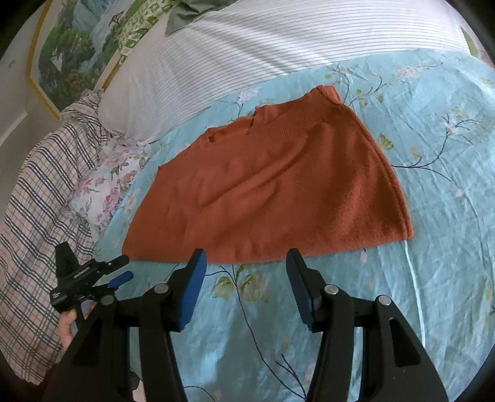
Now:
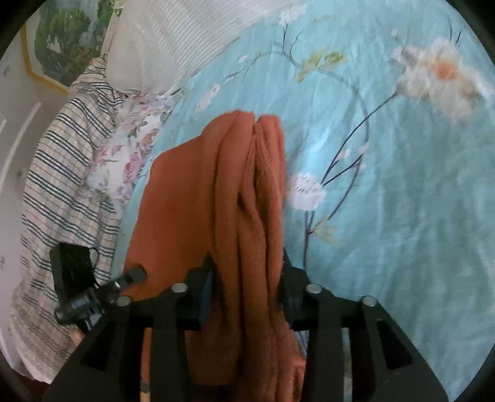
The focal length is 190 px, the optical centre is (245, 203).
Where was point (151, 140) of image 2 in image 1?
[130, 179]
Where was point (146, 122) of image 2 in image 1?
[127, 163]
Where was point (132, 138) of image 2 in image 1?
[114, 174]
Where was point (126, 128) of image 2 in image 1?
[110, 165]
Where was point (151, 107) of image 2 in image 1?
[132, 151]
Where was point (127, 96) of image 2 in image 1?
[112, 136]
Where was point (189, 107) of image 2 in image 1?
[165, 158]
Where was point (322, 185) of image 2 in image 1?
hidden
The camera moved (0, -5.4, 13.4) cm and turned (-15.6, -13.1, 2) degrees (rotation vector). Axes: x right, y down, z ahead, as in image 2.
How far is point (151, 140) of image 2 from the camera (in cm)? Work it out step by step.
In image 1: (130, 179)
Lens distortion: too large to triangulate
Depth by eye ≈ 51.1 cm
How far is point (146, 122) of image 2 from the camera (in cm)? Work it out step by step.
In image 1: (127, 163)
Lens distortion: too large to triangulate
Depth by eye ≈ 50.5 cm
